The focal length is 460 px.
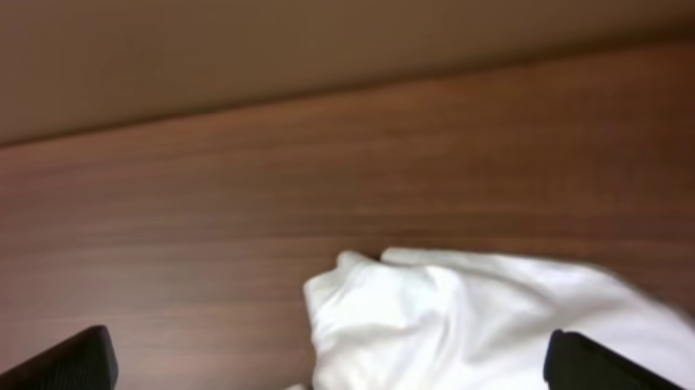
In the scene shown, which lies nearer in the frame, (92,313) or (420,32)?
(420,32)

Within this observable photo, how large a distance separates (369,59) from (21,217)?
0.945 feet

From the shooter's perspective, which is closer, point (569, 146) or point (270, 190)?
point (569, 146)

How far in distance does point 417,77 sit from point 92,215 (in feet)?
0.82

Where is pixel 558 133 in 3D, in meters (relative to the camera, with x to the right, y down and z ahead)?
(0.125, -0.037, 0.269)

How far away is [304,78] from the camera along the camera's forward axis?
0.30 metres

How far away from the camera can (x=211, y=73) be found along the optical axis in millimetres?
291

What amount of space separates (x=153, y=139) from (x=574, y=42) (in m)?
0.29

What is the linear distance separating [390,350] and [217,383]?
10.5 cm

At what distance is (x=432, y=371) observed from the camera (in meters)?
0.24

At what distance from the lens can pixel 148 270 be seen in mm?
300

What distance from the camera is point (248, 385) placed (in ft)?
0.85

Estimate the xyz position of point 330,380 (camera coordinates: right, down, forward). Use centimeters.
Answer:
(-0.9, 10.0, 24.7)

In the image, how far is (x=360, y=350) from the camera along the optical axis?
248 mm

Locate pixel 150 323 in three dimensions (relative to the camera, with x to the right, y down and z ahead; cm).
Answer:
(-12.5, 8.2, 28.7)

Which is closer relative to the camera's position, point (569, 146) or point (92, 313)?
point (569, 146)

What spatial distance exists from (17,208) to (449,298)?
12.93 inches

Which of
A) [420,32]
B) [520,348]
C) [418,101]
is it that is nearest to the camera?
[520,348]

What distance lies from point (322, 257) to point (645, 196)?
0.18 m

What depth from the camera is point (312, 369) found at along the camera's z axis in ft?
0.84

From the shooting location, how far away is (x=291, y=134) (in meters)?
0.31

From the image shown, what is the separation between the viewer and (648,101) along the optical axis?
264 mm

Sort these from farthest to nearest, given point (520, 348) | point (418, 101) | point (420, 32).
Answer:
point (418, 101)
point (420, 32)
point (520, 348)
